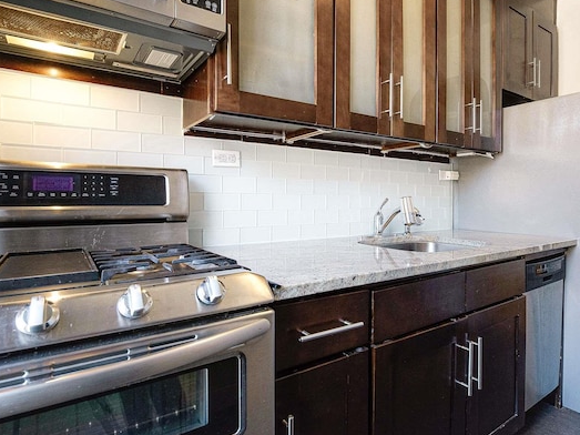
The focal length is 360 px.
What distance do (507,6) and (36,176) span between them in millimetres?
2527

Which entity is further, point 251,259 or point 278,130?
point 278,130

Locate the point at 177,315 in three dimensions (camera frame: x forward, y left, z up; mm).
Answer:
(693, 215, -188)

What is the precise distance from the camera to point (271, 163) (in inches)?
62.8

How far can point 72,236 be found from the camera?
1103mm

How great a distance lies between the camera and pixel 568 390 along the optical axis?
1.87m

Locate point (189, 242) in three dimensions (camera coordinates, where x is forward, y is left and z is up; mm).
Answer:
(1374, 386, -95)

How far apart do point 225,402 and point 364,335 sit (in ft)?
1.41

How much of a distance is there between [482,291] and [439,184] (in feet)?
3.72

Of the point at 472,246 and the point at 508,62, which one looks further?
the point at 508,62

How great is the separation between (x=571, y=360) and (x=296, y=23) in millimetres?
2126

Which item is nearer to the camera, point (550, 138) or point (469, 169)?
point (550, 138)

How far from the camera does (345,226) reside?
73.4 inches

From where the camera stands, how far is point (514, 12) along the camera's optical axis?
2.12 meters

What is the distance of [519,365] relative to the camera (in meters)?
1.55

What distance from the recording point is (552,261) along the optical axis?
68.8 inches

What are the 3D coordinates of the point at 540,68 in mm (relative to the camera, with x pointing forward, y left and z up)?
(2342, -1681, 1001)

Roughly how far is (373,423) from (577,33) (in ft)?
9.89

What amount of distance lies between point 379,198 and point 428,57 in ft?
2.46

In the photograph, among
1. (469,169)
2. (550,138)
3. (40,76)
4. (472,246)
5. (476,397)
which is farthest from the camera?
(469,169)

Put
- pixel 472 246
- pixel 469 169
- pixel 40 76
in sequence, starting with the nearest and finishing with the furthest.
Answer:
pixel 40 76 < pixel 472 246 < pixel 469 169

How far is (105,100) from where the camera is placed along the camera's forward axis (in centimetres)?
123

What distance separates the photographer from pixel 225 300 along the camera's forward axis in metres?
0.75
